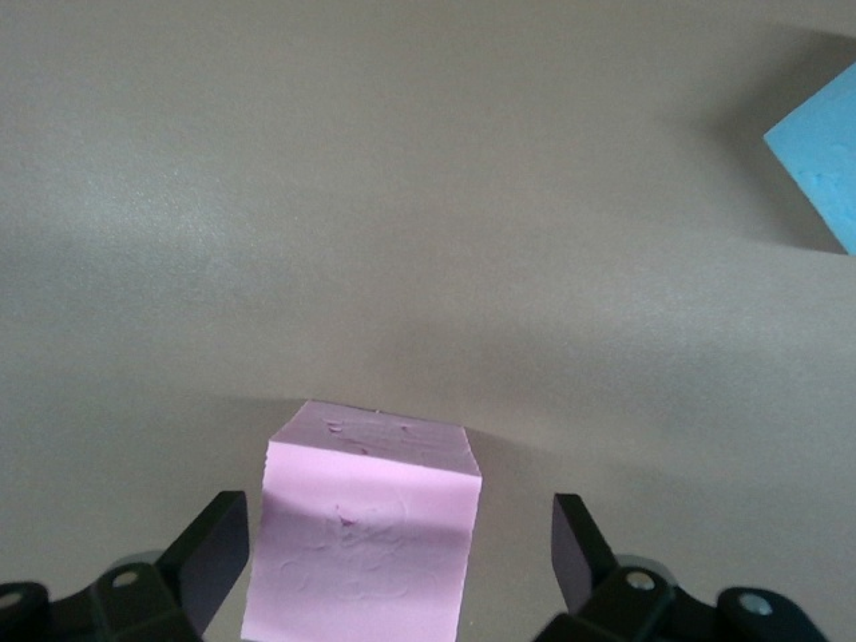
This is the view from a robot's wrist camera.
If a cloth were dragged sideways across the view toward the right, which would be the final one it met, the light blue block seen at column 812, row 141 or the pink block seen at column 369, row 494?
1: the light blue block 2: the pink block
1
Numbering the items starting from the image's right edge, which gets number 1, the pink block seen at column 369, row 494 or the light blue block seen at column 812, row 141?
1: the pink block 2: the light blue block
2
